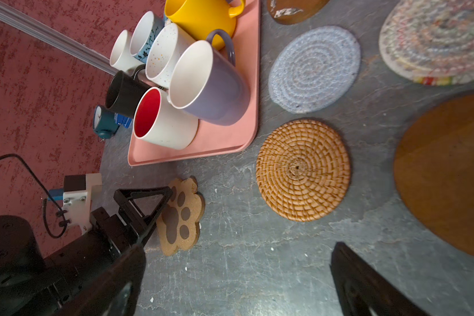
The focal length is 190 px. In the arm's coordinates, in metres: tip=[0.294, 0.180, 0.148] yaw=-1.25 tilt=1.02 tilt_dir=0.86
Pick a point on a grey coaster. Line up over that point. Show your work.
Grey coaster: pixel (314, 73)
Spot straight below the gripper: (320, 237)
Offset right in the image ≈ 0.022 m, ignoring height (the point only appears left of the landing spot because of the viewpoint)
Offset up in the image ≈ 0.171 m
Image right, in the arm's axes = (cos(yaw), sin(yaw)) = (cos(-1.25), sin(-1.25)) = (0.315, -0.949)
Image up, in the arm's axes = (-sin(yaw), cos(yaw)) = (0.949, 0.315)
Move = offset right × image right + offset up × image up = 0.022 × (0.315, -0.949) + 0.171 × (0.949, 0.315) = (0.169, 0.033) m
Goal = tip + move = (0.294, 0.180) + (0.169, 0.033) = (0.463, 0.213) m
Distance to move = √(0.169² + 0.033²) = 0.172 m
Already lined up (within 0.02 m)? 0.172 ≥ 0.02, so no
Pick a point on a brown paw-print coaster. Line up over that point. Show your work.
Brown paw-print coaster: pixel (179, 219)
Spot straight below the gripper: (320, 237)
Offset right in the image ≈ -0.224 m
Offset up in the image ≈ 0.018 m
Image right, in the arm's axes = (cos(yaw), sin(yaw)) = (cos(-1.25), sin(-1.25)) = (0.315, -0.949)
Image up, in the arm's axes = (-sin(yaw), cos(yaw)) = (0.949, 0.315)
Move = offset right × image right + offset up × image up = -0.224 × (0.315, -0.949) + 0.018 × (0.949, 0.315) = (-0.053, 0.218) m
Goal = tip + move = (0.294, 0.180) + (-0.053, 0.218) = (0.241, 0.398) m
Distance to move = √((-0.053)² + 0.218²) = 0.224 m
Already lined up (within 0.02 m)? 0.224 ≥ 0.02, so no
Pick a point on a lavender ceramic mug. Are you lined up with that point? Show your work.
Lavender ceramic mug: pixel (209, 90)
Spot straight below the gripper: (320, 237)
Offset right in the image ≈ -0.077 m
Offset up in the image ≈ 0.151 m
Image right, in the arm's axes = (cos(yaw), sin(yaw)) = (cos(-1.25), sin(-1.25)) = (0.315, -0.949)
Image up, in the arm's axes = (-sin(yaw), cos(yaw)) = (0.949, 0.315)
Move = offset right × image right + offset up × image up = -0.077 × (0.315, -0.949) + 0.151 × (0.949, 0.315) = (0.119, 0.121) m
Goal = tip + move = (0.294, 0.180) + (0.119, 0.121) = (0.413, 0.301) m
Distance to move = √(0.119² + 0.121²) = 0.170 m
Lined up (within 0.02 m)? 0.170 ≥ 0.02, so no
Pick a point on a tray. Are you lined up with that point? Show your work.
Tray: pixel (217, 139)
Spot straight below the gripper: (320, 237)
Offset right in the image ≈ -0.140 m
Offset up in the image ≈ 0.133 m
Image right, in the arm's axes = (cos(yaw), sin(yaw)) = (cos(-1.25), sin(-1.25)) = (0.315, -0.949)
Image up, in the arm's axes = (-sin(yaw), cos(yaw)) = (0.949, 0.315)
Move = offset right × image right + offset up × image up = -0.140 × (0.315, -0.949) + 0.133 × (0.949, 0.315) = (0.082, 0.175) m
Goal = tip + move = (0.294, 0.180) + (0.082, 0.175) = (0.376, 0.355) m
Distance to move = √(0.082² + 0.175²) = 0.193 m
Lined up (within 0.02 m)? 0.193 ≥ 0.02, so no
